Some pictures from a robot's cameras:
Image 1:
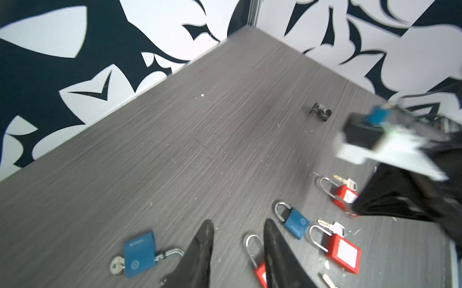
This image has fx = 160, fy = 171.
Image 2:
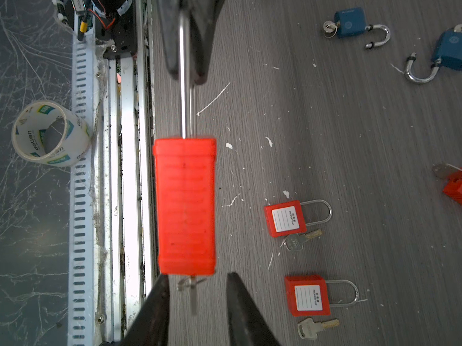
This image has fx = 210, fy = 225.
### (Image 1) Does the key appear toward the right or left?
Right

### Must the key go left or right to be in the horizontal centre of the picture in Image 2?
Left

